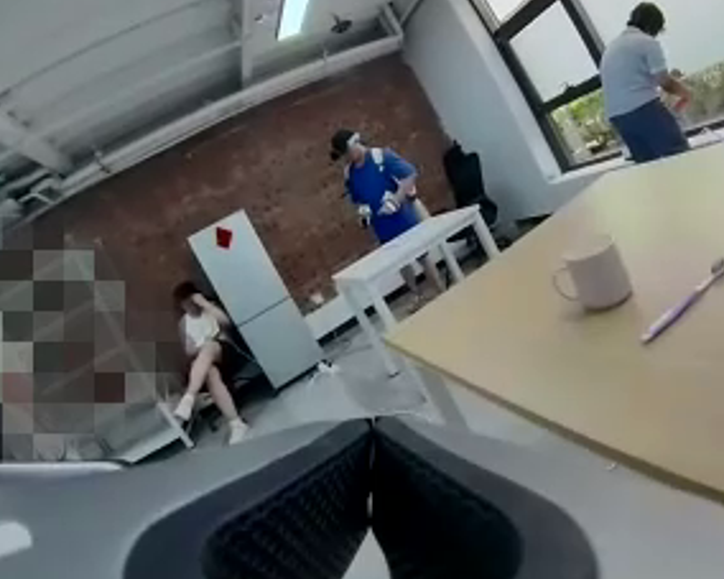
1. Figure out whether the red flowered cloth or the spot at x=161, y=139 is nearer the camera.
I don't see a red flowered cloth.
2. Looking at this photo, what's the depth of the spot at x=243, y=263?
2.98 m
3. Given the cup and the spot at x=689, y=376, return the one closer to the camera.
the spot at x=689, y=376
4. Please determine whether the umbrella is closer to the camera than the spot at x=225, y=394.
I don't see any umbrella in this image.
